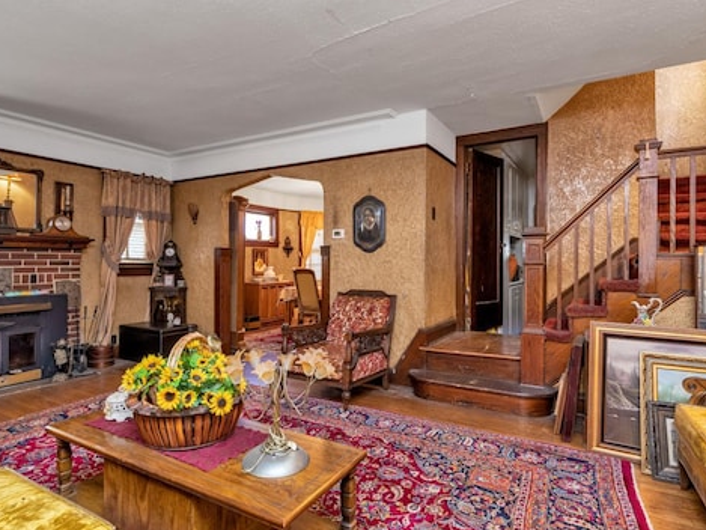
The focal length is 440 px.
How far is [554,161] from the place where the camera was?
4703 mm

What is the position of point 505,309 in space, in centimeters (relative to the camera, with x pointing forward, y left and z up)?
(574, -196, -57)

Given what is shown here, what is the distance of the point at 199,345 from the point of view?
2.01 m

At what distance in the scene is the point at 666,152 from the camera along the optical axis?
3231 millimetres

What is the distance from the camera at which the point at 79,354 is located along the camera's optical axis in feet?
15.3

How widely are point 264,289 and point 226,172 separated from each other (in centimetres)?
296

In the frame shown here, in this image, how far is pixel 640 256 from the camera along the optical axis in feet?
10.7

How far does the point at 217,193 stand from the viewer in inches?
217

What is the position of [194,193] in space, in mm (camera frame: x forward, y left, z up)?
(5724, 2116, 960)

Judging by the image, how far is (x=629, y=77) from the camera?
456cm

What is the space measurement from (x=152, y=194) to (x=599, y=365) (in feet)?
17.1

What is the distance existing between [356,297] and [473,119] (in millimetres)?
2161

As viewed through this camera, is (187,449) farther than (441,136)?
No

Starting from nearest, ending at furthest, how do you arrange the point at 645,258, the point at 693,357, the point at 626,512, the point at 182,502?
the point at 182,502, the point at 626,512, the point at 693,357, the point at 645,258

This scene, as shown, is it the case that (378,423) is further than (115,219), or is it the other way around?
(115,219)

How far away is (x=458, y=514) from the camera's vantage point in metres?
2.14

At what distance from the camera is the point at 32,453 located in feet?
8.73

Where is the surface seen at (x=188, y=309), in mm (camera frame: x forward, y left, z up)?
(5850, 2224, -591)

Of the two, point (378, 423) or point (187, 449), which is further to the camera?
point (378, 423)

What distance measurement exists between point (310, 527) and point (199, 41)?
2.82 m

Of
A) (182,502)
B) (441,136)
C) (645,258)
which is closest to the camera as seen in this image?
(182,502)

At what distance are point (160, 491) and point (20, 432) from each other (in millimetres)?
1961

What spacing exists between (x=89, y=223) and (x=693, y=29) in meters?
5.72
